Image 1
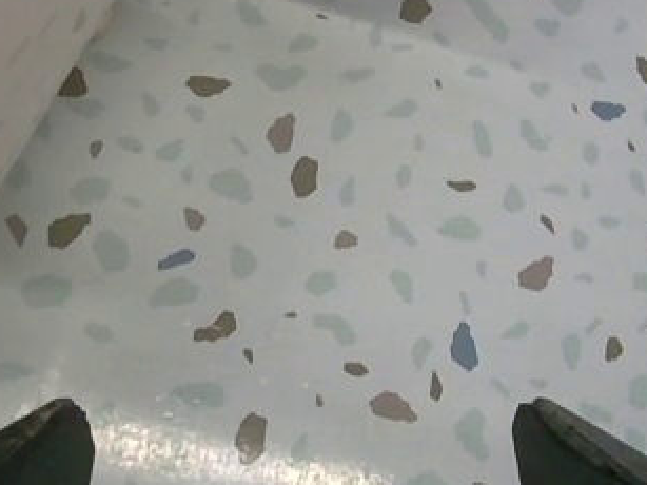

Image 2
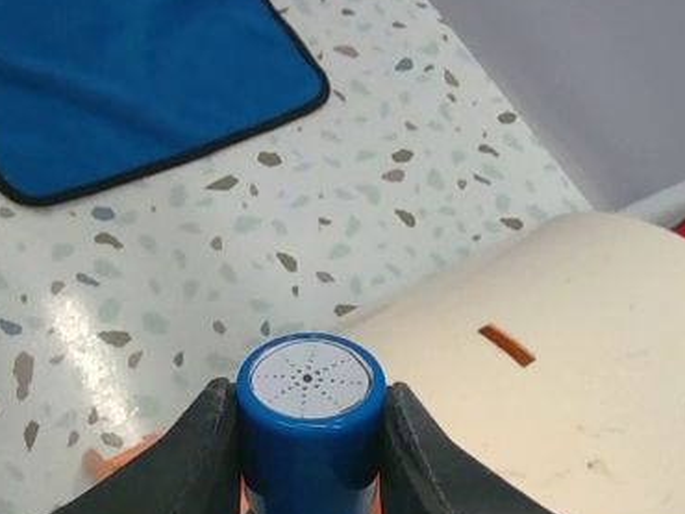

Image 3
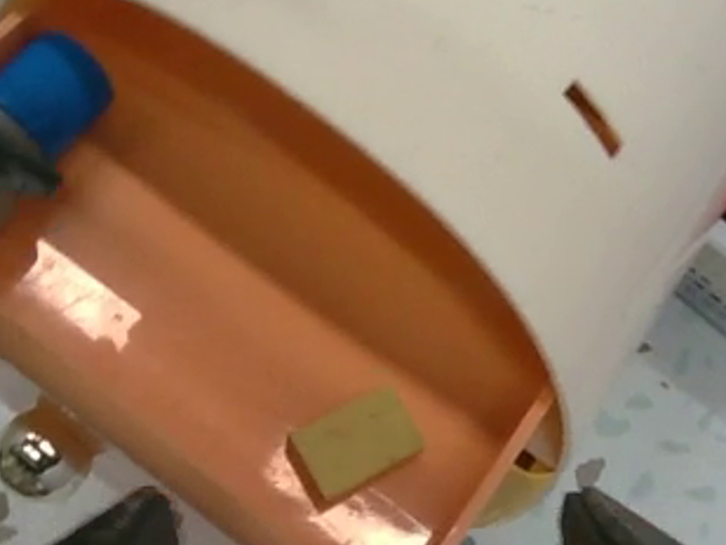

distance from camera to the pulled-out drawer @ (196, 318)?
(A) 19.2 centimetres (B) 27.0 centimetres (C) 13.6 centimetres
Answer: (B)
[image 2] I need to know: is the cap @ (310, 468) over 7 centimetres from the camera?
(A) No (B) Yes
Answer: (B)
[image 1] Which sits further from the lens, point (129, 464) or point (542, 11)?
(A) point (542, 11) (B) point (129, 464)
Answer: (A)
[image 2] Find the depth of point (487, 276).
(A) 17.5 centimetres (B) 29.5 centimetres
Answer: (B)
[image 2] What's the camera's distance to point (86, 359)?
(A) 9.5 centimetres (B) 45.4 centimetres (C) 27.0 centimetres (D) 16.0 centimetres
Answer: (B)
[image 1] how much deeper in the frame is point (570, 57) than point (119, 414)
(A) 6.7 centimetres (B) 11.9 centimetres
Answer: (B)
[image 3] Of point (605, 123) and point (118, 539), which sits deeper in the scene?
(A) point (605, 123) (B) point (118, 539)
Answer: (A)
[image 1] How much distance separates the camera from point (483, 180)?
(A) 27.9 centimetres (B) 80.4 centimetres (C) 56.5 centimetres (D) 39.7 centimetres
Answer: (D)
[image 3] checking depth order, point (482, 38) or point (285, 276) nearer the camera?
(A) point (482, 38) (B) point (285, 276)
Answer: (A)
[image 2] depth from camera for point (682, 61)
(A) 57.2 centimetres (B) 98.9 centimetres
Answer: (A)
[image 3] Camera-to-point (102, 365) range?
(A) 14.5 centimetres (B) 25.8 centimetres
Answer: (B)
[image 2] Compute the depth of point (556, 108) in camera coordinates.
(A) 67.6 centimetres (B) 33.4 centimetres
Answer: (A)
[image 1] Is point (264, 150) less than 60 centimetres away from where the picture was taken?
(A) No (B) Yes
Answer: (B)
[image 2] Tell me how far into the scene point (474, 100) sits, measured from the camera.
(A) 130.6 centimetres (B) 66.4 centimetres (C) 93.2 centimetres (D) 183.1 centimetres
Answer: (B)
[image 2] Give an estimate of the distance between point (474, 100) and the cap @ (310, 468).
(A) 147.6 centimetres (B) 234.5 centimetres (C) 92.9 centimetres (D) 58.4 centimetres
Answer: (D)
